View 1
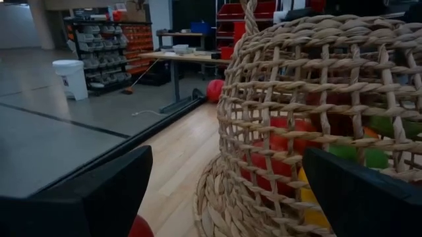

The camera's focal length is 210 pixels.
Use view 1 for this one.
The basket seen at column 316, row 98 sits 4.7 inches from the gripper's fingertips.
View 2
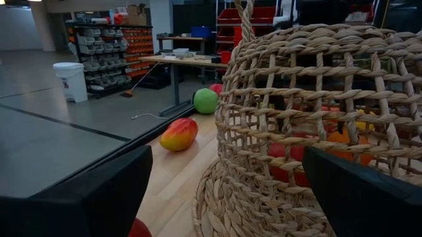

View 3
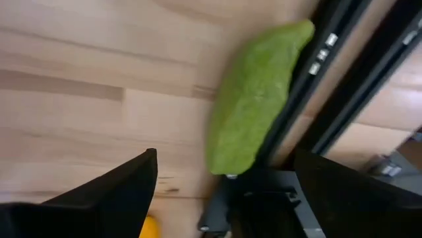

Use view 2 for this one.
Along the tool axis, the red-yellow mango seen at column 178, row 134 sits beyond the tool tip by 12.4 inches.
